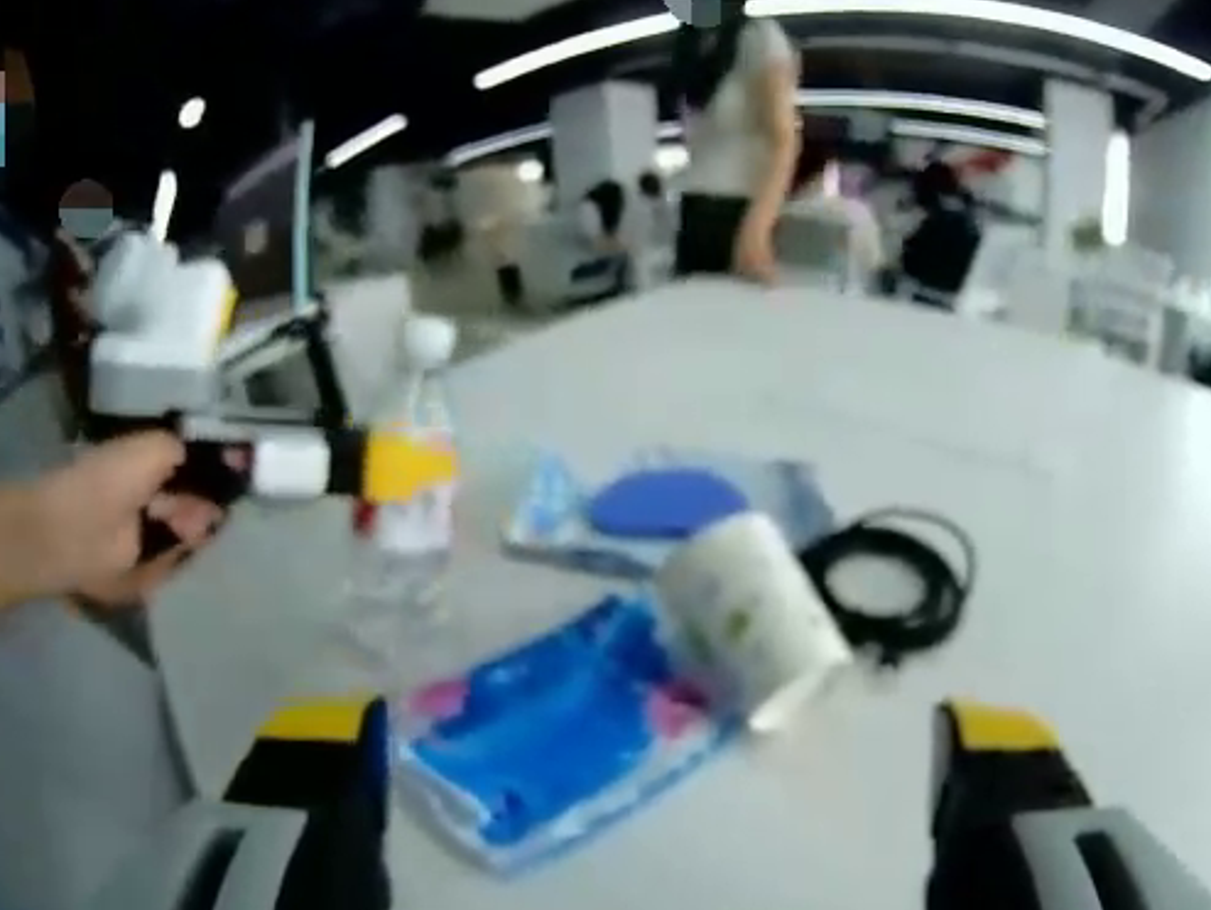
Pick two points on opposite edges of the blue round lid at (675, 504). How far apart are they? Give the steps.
Actual size ≈ 11.1 cm
Edge pixels: (589, 504), (748, 504)
Size in the image = 748 − 589 = 159 px
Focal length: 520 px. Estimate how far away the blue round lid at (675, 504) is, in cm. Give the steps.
Depth = focal length × actual size / size in the image = 520 × 11.1 / 159 = 36.3 cm
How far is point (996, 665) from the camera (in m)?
0.22
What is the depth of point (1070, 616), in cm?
24.0
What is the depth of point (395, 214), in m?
4.03
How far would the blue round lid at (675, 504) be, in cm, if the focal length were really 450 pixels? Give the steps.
Depth = focal length × actual size / size in the image = 450 × 11.1 / 159 = 31.4 cm
